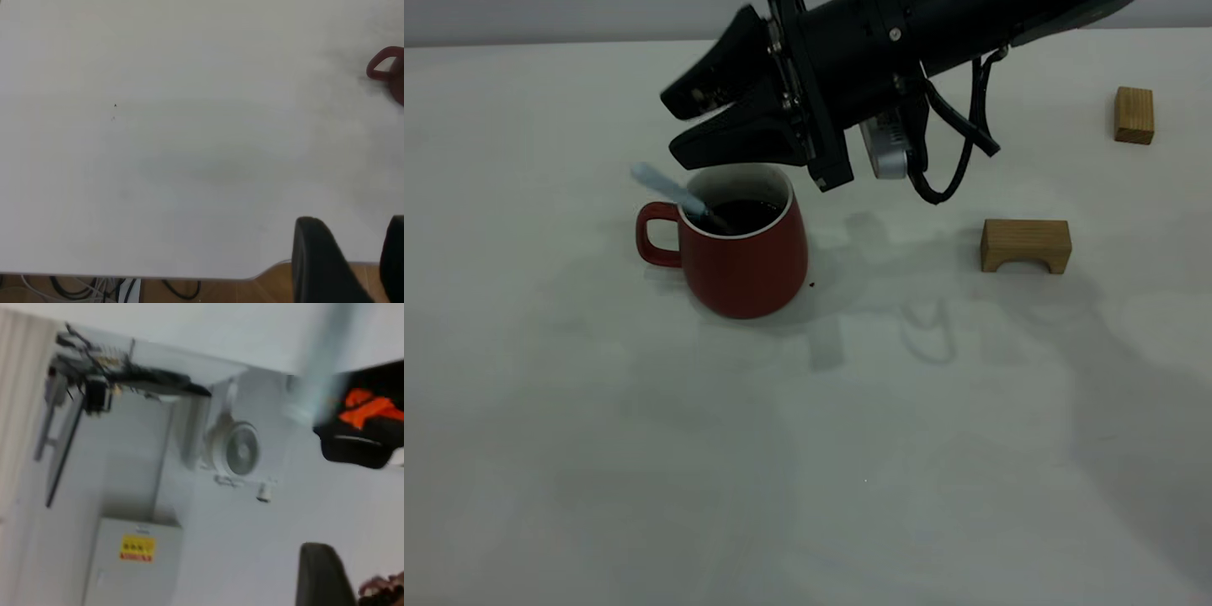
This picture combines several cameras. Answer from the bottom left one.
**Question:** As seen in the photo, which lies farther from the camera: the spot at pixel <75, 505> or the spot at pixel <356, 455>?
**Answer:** the spot at pixel <75, 505>

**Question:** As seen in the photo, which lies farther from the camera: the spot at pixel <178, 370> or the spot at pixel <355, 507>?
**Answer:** the spot at pixel <355, 507>

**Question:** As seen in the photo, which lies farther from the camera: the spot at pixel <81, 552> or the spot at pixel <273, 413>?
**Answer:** the spot at pixel <81, 552>

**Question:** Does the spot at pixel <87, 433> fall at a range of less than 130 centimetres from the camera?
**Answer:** no

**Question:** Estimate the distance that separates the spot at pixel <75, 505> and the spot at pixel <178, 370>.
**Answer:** 141 centimetres

